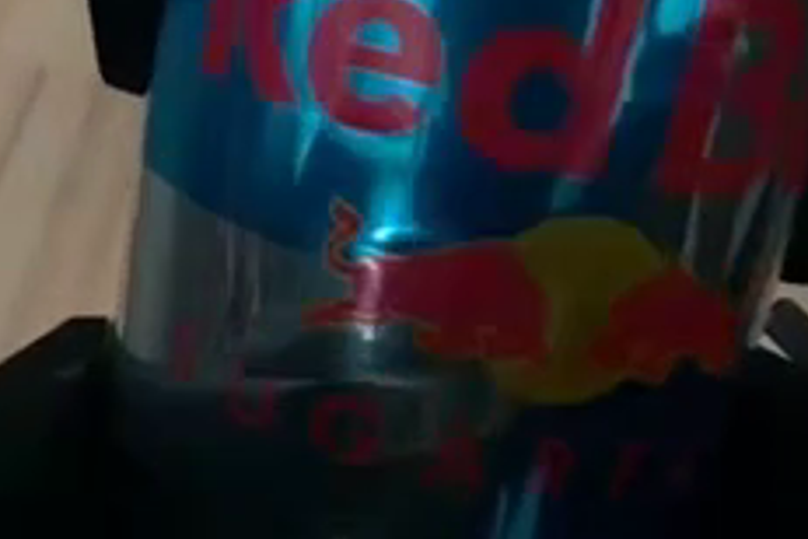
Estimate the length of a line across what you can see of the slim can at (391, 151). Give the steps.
Physical size ≈ 4.4 cm
Endpoints: (151, 114), (787, 213)
Size in the image = √((787 − 151)² + (213 − 114)²) = 644 px
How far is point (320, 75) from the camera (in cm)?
7.1
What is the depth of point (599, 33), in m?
0.066
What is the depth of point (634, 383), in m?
0.076
